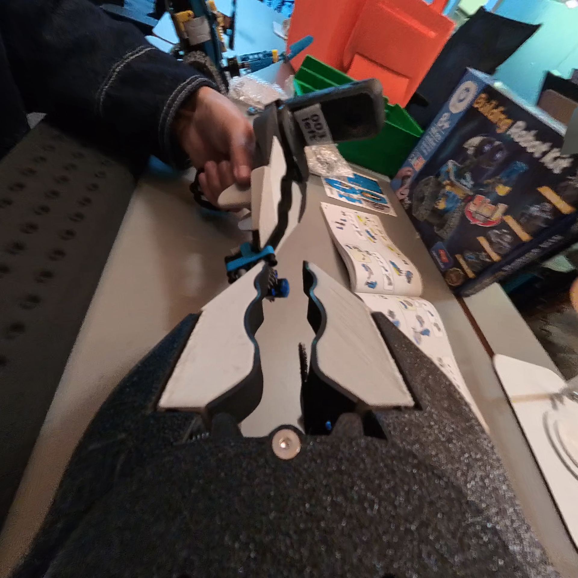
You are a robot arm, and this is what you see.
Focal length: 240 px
From the camera's viewpoint, the farther of the assembly near (x=280, y=287) and the open instruction booklet near (x=375, y=250) is the open instruction booklet.
Between the kit box near (x=488, y=194) and the sticker sheet near (x=356, y=191), the distance is 0.217 metres.
The kit box near (x=488, y=194) sits 0.377 metres from the camera.
From pixel (x=62, y=471) to the open instruction booklet near (x=375, y=250) it is 0.397 metres.
Between pixel (x=62, y=471) and the sticker sheet near (x=356, y=191), the greater distance from the camera belongs to the sticker sheet near (x=356, y=191).
Pixel (x=324, y=98) and the assembly near (x=280, y=287) are 0.180 metres apart.
Out of pixel (x=11, y=425) and pixel (x=324, y=98), closest to the camera is pixel (x=11, y=425).
Seen from the camera, pixel (x=542, y=238) lies at a depth of 0.314 metres.
